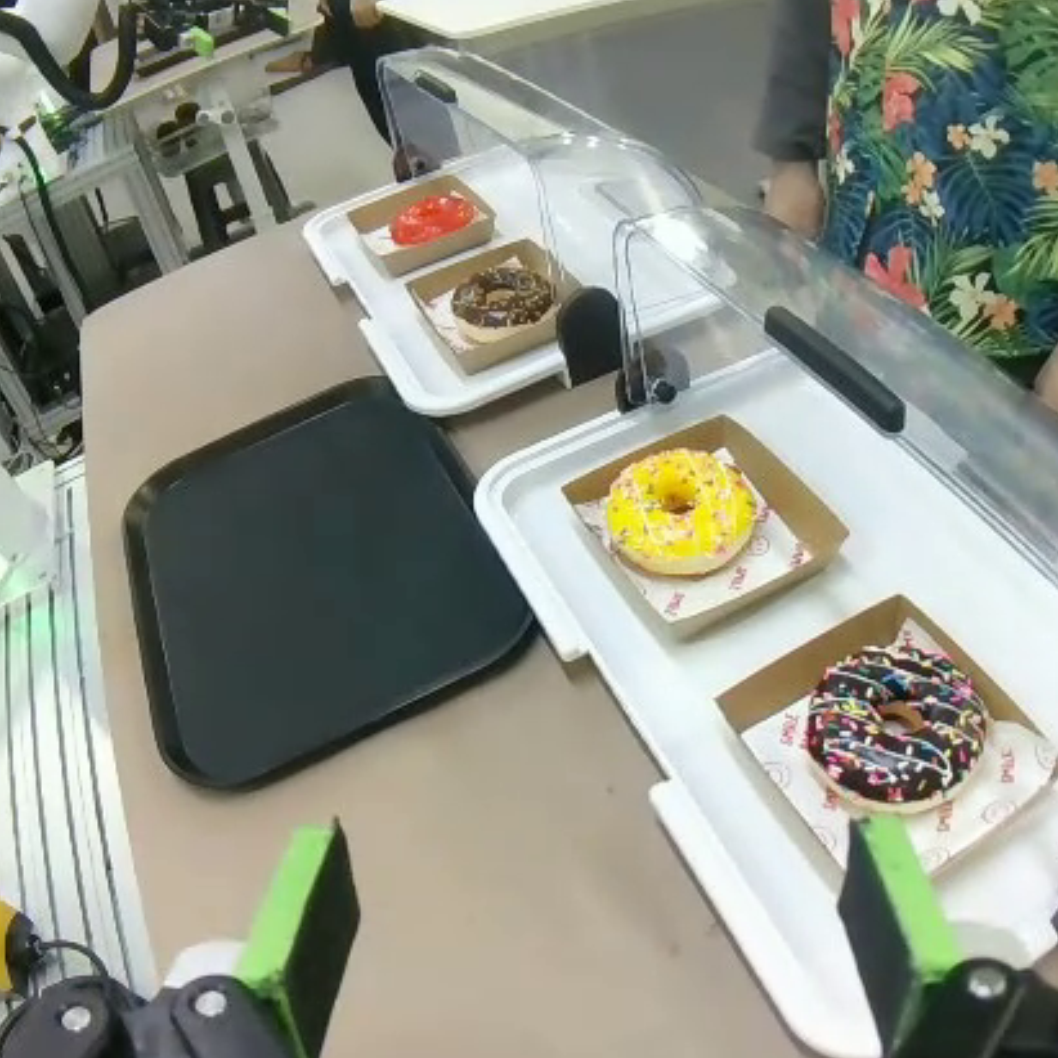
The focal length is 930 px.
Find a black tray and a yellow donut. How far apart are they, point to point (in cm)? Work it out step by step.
Black tray: pixel (317, 575), depth ≈ 63.6 cm
Yellow donut: pixel (675, 510), depth ≈ 58.1 cm
Gap in the image plane ≈ 24.6 cm
Depth gap = 63.6 - 58.1 = 5.5 cm
Distance = √(gap in the image plane² + depth gap²) = √(24.6² + 5.5²) = 25.2 cm
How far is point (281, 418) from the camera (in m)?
0.761
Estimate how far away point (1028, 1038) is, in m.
0.084
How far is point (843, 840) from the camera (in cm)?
43.0
